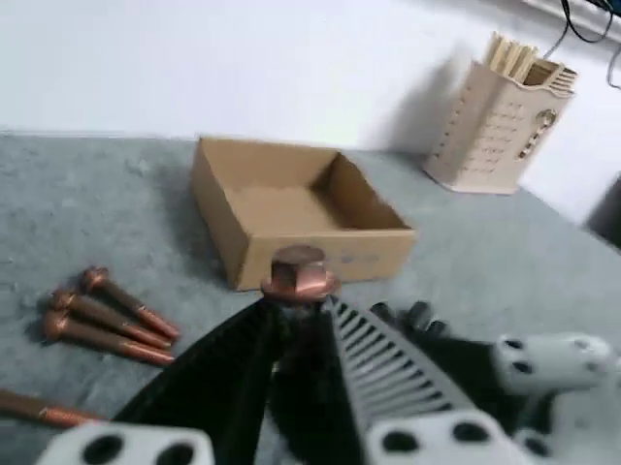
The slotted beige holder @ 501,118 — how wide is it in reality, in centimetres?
14.2
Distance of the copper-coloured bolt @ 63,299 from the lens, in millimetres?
270
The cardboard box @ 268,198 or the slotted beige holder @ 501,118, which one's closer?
cardboard box
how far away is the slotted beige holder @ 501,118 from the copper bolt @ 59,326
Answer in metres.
0.562
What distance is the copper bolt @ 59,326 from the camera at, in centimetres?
25.6
